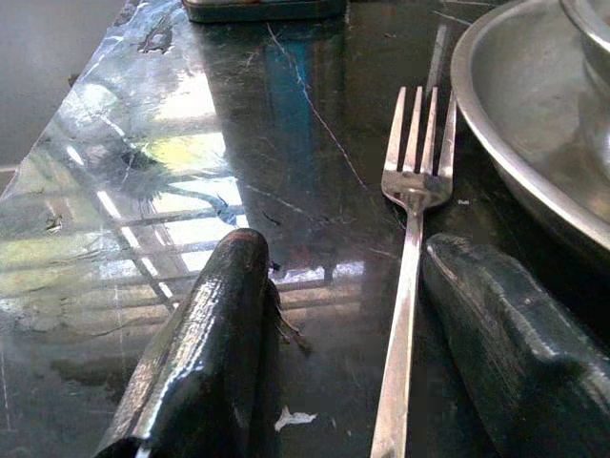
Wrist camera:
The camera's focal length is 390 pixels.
(1) Depth of the black table located at (192, 143) from the viewer (cm)? Leave out the unit.
Solution: 15.7
(2) The point at (373, 113) is it farther from camera than the fork located at (410, 248)? Answer yes or no.
Solution: Yes
(3) Looking at this photo, what's the depth of the steel bowl located at (515, 125) (cm)? Leave out the unit.
Solution: 12.6
(4) Of the two, the point at (592, 137) and the point at (413, 437), which is closest to the camera?
Solution: point at (413, 437)
(5) Looking at this photo, what's the depth of the point at (504, 344) (cm)? Leave out the unit.
Solution: 6.3
